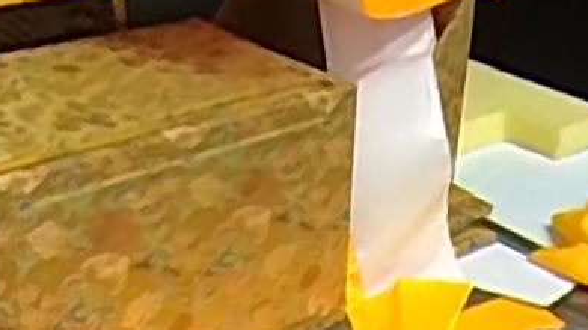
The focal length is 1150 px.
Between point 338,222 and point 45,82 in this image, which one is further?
point 338,222

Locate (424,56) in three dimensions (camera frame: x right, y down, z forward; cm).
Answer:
(9.0, -7.5, 79.3)

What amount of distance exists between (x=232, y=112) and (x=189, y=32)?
10.1 cm

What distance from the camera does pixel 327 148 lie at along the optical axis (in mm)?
680

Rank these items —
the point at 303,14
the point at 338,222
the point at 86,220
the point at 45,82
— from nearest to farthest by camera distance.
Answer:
the point at 86,220 → the point at 45,82 → the point at 338,222 → the point at 303,14

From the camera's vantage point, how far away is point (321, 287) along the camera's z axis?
722mm

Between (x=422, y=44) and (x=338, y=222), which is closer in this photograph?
(x=338, y=222)

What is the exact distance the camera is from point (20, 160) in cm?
55.8

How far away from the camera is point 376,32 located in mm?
768

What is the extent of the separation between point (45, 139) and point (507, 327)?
1.061 ft

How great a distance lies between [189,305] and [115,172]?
10.1 cm

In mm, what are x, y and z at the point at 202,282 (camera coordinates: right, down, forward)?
(-50, 65, 645)

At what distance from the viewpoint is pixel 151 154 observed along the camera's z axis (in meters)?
0.59

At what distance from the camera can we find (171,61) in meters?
0.69

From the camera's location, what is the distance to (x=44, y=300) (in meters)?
0.58

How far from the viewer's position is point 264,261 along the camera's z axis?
0.67 meters

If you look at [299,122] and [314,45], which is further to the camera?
[314,45]

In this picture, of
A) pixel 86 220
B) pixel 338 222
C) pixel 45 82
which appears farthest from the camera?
pixel 338 222

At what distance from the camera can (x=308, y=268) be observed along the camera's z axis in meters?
0.71

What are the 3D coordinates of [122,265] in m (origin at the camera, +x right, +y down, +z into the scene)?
(-0.087, 0.052, 0.604)

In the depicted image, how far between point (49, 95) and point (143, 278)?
108 millimetres

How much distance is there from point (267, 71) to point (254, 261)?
11.3 cm

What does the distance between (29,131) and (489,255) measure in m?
0.38
